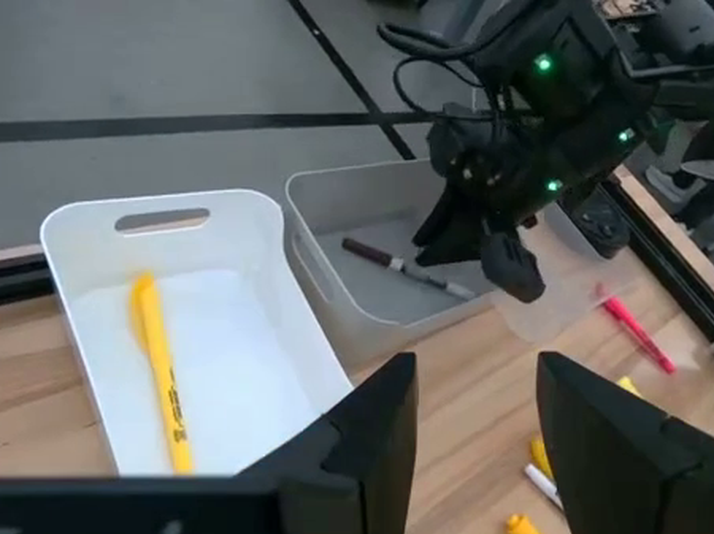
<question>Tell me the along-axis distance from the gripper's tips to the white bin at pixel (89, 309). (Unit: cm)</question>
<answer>About 20.8 centimetres</answer>
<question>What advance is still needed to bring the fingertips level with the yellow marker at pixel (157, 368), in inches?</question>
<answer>About 7.4 inches</answer>
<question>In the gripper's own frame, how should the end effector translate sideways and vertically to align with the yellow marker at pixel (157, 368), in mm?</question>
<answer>Left by 185 millimetres, then down by 101 millimetres</answer>
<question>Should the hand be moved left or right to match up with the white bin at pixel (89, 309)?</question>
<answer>Left</answer>
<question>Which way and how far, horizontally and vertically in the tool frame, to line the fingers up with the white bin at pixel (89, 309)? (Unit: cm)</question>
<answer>Left by 23.4 centimetres, then down by 6.9 centimetres</answer>
